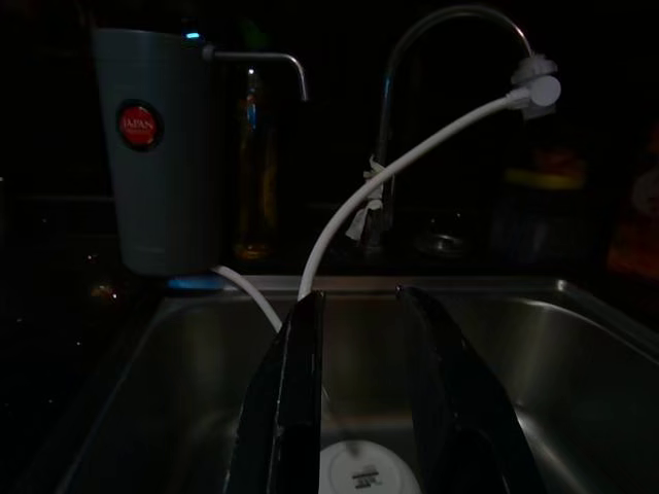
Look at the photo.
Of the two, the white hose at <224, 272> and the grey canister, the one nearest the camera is the grey canister.
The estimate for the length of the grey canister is 242 mm.
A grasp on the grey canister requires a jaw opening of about 113 mm.
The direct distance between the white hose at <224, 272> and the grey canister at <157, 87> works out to 216 mm.
